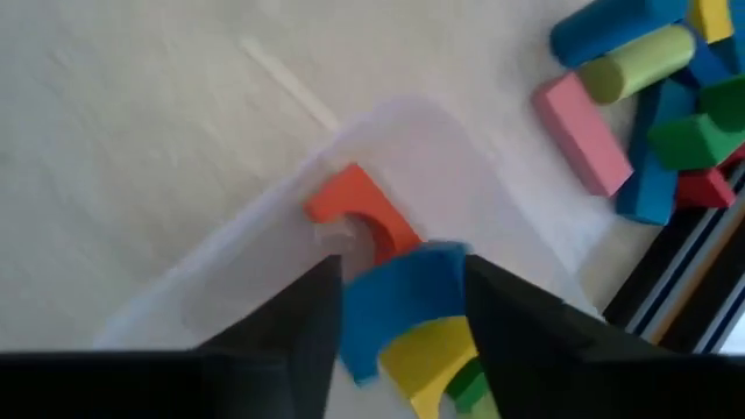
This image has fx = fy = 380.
> Which edge of the image, right or left, is the blue cylinder @ [611, 22] closer to than the gripper is?
right
> Tearing strips off a print of this image starting at its top, which of the pink bar @ [567, 112] or the blue arch-shaped block @ [408, 295] is torn away first?
the pink bar
> Suppose a hand passes sideways just in front of the lens, blocking the blue cylinder @ [611, 22] later than the orange arch block @ [350, 196]. From which side, left or right, did it enter?
left
> Relative to the yellow-green cylinder @ [640, 63], is a leftward gripper move in the camera view a move toward or away from it?
away from
> If the arm is centered on the pink bar @ [567, 112] and needs to be centered on the orange arch block @ [350, 196], does it move right or left in the camera view?
left
> After rotating the frame by 180°, which direction from the yellow-green cylinder @ [640, 63], right or left, would you look to find the blue arch-shaped block @ [408, 295]?
right
